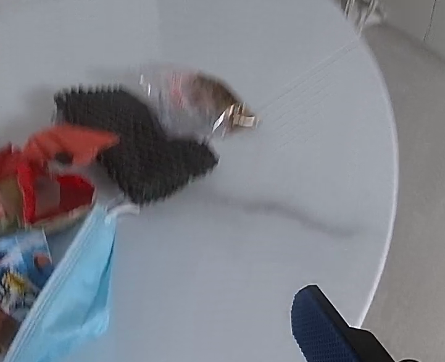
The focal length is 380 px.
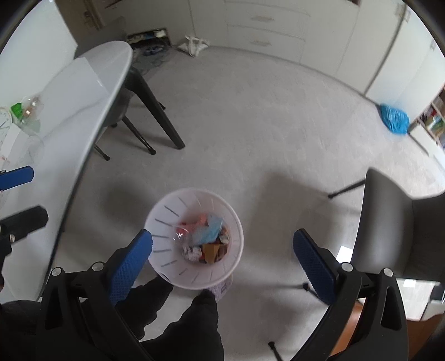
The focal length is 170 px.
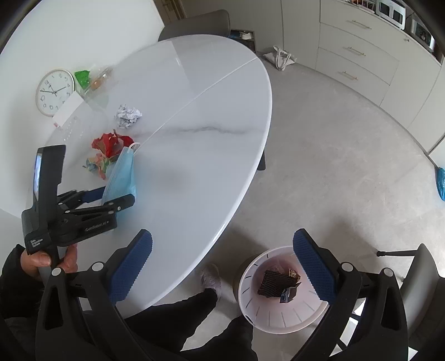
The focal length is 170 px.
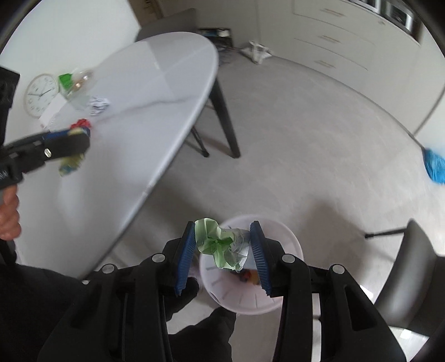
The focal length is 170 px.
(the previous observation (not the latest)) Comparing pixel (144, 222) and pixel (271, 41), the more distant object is pixel (271, 41).
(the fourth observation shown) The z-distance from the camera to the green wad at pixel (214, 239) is 113 millimetres.
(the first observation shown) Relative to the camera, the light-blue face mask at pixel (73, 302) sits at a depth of 232 millimetres.
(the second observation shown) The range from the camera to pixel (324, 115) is 1125 millimetres.
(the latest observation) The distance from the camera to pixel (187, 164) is 1141 millimetres.
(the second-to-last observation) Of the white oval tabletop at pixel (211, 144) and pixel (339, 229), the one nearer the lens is the white oval tabletop at pixel (211, 144).
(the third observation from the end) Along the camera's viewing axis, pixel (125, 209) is 976 millimetres out.
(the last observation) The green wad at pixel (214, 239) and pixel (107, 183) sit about 248 millimetres from each other.
